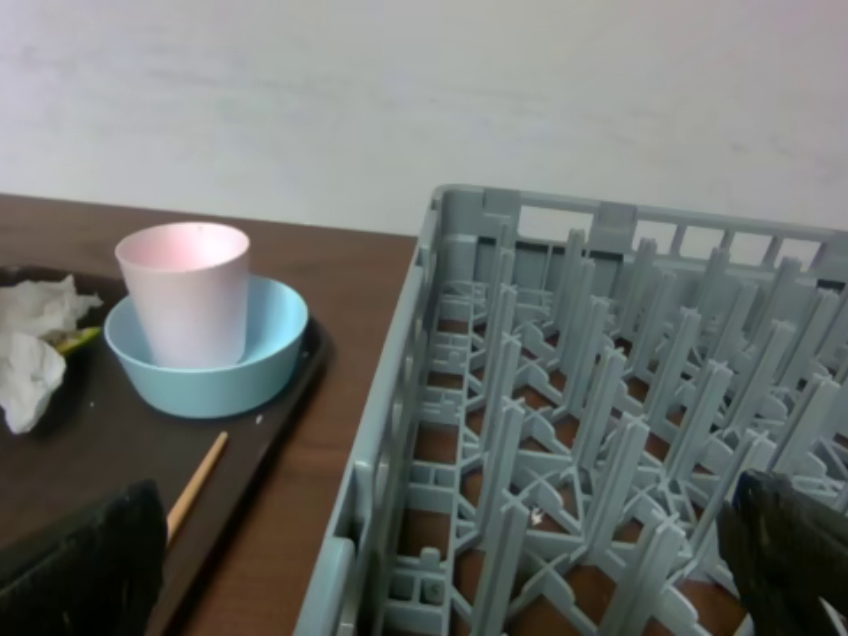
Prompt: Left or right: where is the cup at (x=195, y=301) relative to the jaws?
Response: Left

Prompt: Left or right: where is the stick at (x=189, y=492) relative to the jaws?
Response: Left

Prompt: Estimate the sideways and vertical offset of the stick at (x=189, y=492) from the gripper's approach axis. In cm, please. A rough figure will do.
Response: Left by 12 cm and down by 13 cm

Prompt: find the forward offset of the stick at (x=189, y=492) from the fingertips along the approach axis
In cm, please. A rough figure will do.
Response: 15 cm

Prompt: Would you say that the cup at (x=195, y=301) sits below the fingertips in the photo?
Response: No

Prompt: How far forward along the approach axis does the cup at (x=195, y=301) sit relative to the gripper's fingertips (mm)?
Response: 223 mm

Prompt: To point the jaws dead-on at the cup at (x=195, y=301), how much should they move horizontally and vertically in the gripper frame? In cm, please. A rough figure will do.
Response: Left by 14 cm and down by 6 cm

